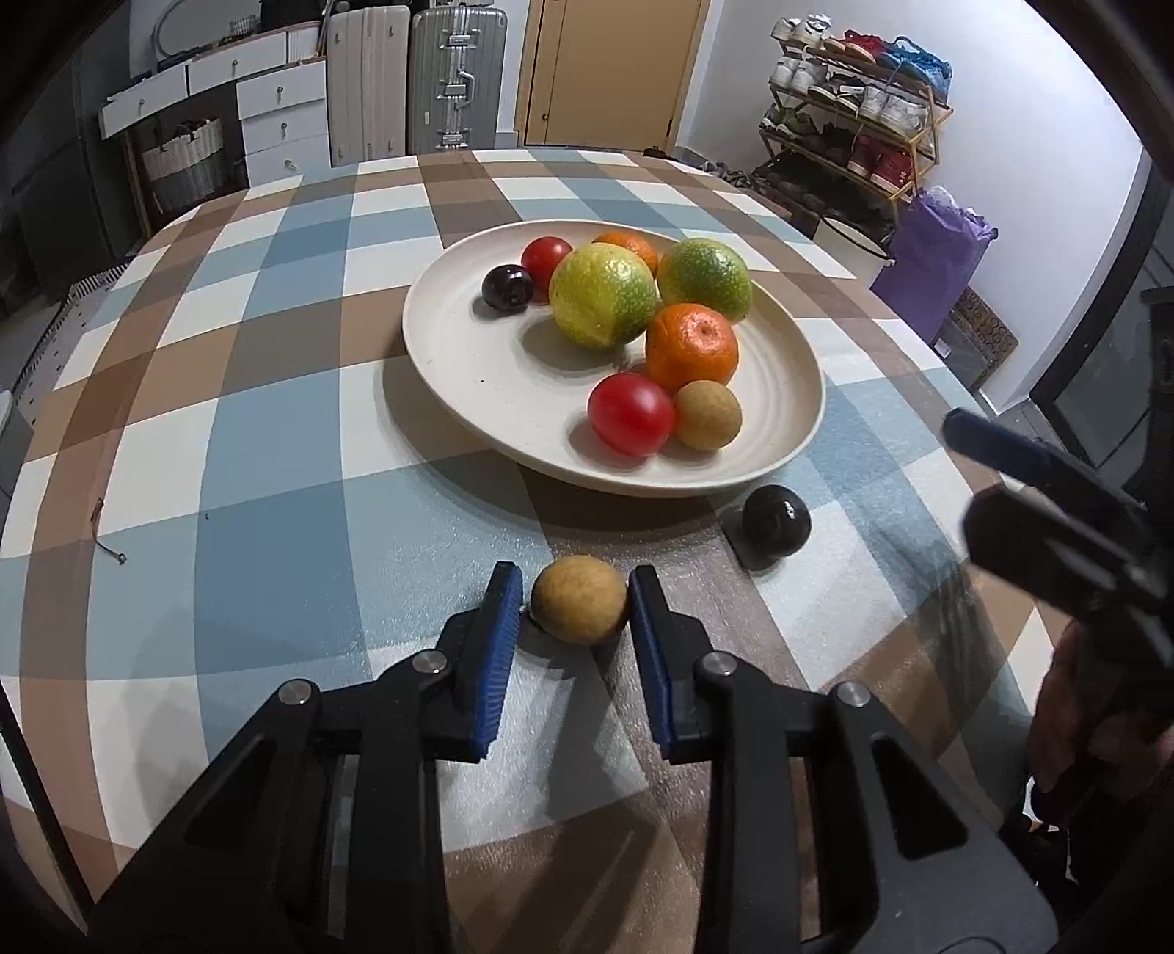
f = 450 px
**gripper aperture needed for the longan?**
Best guess: 2.4 centimeters.

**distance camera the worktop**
I'd say 15.8 centimeters.

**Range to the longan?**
It's roughly 10.5 centimeters from the lens.

